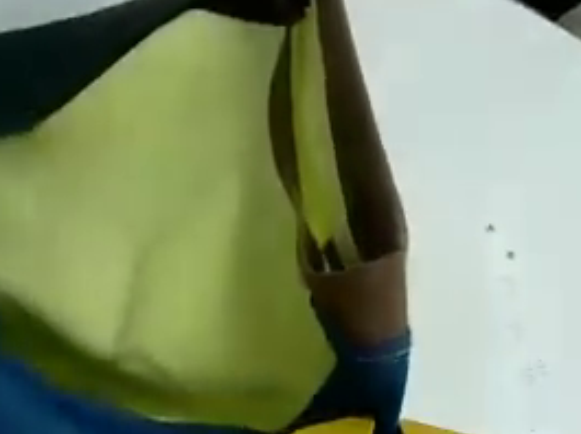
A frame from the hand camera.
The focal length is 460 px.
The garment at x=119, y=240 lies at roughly 26.4 cm from the camera.
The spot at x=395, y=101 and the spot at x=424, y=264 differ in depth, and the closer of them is the spot at x=424, y=264.
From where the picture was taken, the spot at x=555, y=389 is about 34.7 cm away.
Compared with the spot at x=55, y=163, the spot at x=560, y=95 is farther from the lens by 31.7 cm.
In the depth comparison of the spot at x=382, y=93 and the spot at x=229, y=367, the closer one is the spot at x=229, y=367.
